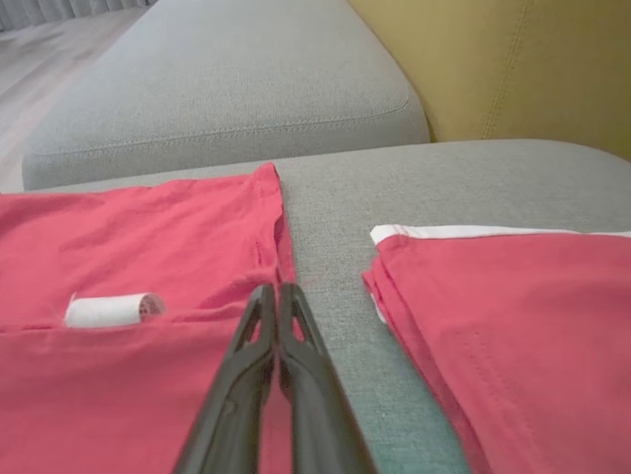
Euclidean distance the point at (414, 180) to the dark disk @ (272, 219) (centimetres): No dark disk in view
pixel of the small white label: (113, 309)
